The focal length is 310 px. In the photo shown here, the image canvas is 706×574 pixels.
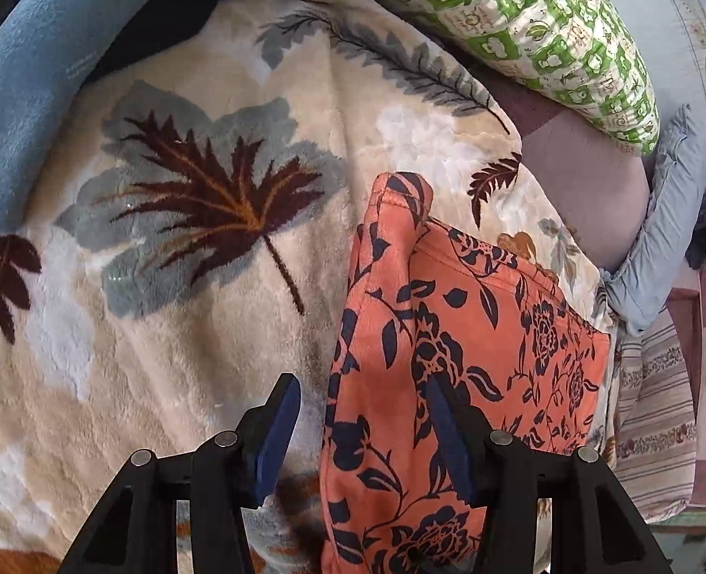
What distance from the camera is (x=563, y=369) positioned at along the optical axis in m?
0.298

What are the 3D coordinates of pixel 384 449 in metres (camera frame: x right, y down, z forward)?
(0.014, 0.076, 0.130)

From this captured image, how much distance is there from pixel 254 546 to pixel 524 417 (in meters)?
0.241

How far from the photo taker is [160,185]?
0.384 feet

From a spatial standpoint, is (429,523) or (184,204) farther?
(429,523)

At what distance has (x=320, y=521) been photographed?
13.8cm

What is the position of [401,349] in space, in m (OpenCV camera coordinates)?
(0.021, 0.027, 0.133)

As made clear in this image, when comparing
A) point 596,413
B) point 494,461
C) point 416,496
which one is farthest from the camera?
point 596,413

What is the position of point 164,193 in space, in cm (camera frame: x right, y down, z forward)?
(-8.7, -4.4, 11.8)

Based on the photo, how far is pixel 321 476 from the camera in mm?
120

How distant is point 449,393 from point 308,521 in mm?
117

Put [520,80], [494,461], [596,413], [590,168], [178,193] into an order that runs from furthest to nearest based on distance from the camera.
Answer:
[596,413] → [590,168] → [520,80] → [178,193] → [494,461]

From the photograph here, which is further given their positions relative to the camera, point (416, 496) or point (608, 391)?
point (608, 391)

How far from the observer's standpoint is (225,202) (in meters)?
0.138

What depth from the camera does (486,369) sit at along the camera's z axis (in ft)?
0.622

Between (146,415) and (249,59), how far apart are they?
200mm

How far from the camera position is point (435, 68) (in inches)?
8.15

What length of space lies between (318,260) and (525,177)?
1.048 ft

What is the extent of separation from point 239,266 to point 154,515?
0.112 meters

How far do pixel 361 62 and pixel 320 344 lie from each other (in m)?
0.207

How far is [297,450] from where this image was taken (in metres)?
0.139

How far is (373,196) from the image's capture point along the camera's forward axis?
0.456 feet

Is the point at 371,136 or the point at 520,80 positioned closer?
the point at 371,136
